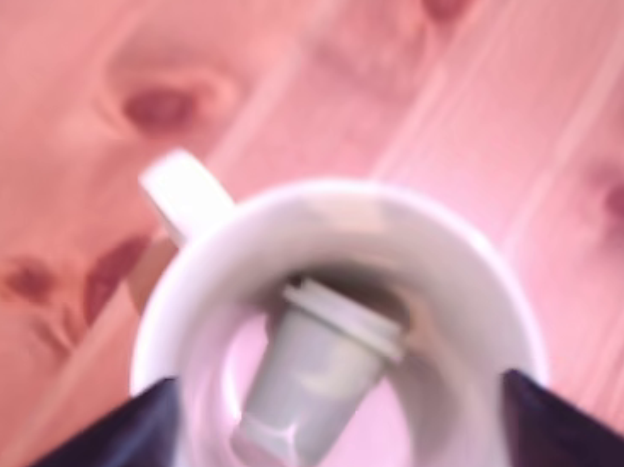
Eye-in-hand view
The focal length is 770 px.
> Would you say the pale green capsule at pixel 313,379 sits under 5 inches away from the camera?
Nope.
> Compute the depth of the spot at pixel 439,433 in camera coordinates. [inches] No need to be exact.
8
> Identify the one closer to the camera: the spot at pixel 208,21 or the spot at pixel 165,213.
spot at pixel 165,213
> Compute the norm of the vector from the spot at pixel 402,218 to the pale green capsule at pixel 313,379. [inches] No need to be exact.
2
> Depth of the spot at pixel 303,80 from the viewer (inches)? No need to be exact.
10
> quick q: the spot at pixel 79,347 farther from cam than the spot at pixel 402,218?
Yep.
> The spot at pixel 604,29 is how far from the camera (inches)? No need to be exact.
10
